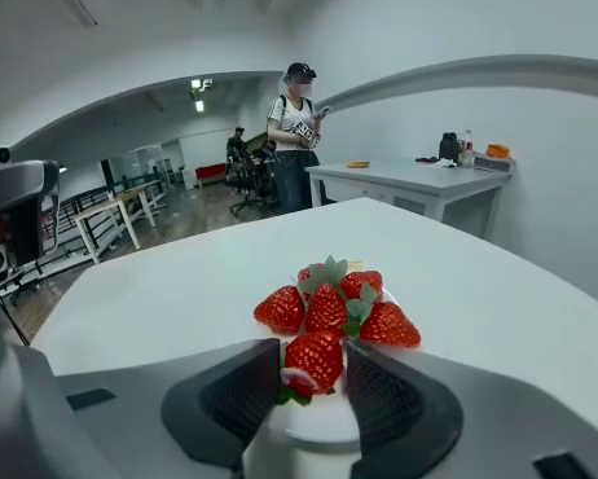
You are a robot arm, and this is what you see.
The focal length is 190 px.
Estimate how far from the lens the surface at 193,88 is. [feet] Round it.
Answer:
12ft
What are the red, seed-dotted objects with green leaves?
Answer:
They are strawberries.
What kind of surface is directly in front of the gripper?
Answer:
It is a smooth white tabletop.
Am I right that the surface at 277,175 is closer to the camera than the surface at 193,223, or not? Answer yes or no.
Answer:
yes
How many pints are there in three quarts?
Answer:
6 pints
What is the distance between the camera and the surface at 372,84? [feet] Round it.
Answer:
5ft
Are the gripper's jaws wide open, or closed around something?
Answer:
Closed around something
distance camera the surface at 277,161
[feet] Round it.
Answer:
5ft
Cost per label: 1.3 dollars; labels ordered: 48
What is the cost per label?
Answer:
1.3 dollars
